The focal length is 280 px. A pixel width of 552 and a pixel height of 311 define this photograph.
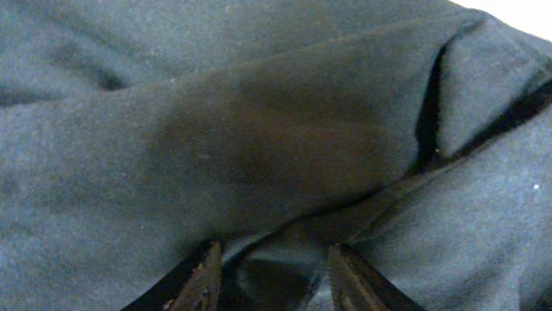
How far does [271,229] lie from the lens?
0.368ft

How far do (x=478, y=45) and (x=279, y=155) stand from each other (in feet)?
0.302

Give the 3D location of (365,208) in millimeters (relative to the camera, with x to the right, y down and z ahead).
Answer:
(36, 21, 110)

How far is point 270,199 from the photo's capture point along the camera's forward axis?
111 millimetres

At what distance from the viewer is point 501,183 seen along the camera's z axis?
4.32 inches

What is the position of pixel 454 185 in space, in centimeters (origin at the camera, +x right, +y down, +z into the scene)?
(7.2, 1.2, 11.0)

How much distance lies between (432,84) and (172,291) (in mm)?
123

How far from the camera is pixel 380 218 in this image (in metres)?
0.109

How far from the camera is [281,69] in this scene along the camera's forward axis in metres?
0.114

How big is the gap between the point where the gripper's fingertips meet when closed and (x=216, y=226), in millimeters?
28

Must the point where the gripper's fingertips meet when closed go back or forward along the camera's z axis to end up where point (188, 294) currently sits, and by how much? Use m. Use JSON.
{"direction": "back", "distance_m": 0.029}

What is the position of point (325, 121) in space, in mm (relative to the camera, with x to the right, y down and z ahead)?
(22, -14, 116)

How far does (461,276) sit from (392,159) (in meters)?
0.053

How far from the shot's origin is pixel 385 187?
11.4 cm

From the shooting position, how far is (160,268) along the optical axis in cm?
10.8

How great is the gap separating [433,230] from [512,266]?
0.038 m

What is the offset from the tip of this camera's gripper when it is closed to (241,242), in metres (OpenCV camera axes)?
(-0.012, 0.000, 0.015)

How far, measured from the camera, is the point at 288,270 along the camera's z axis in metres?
0.108

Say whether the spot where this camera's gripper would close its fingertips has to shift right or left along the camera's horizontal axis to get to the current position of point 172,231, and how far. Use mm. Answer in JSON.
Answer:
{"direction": "left", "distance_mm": 39}

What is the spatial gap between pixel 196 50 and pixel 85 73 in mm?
50

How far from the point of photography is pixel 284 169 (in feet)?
0.360

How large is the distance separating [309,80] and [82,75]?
0.099m
